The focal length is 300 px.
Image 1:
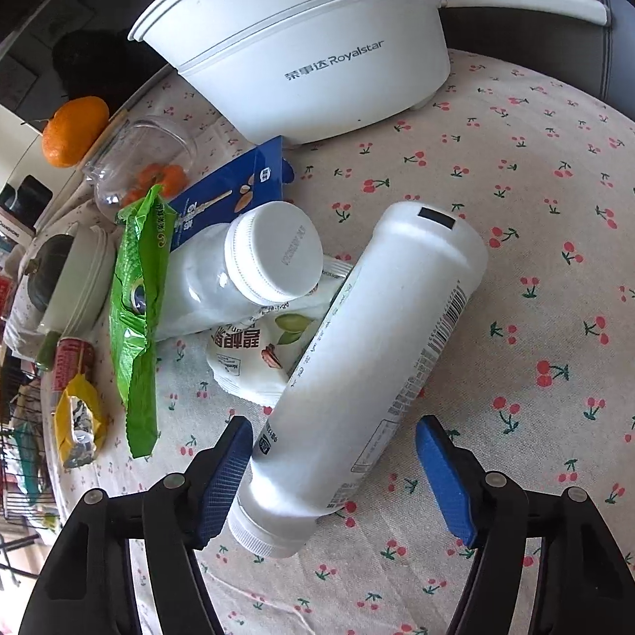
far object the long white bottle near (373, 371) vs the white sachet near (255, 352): the white sachet
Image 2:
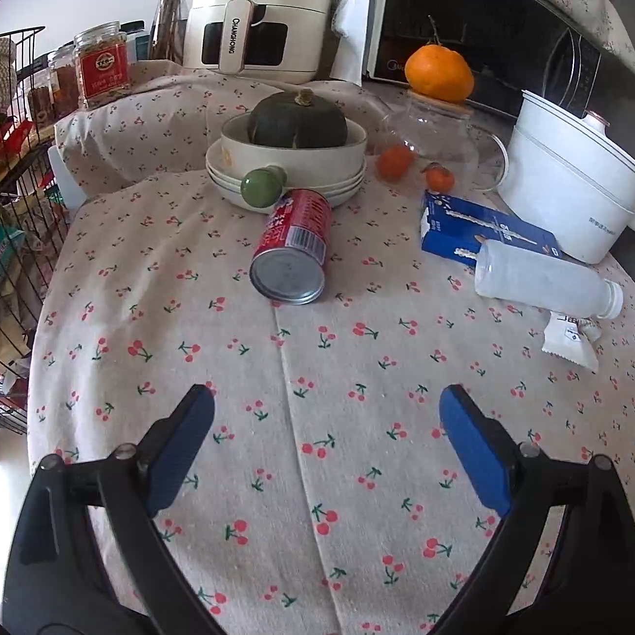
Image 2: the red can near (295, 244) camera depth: 181 mm
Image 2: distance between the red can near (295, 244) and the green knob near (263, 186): 59 mm
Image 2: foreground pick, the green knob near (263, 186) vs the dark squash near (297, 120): the green knob
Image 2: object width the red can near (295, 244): 45 mm
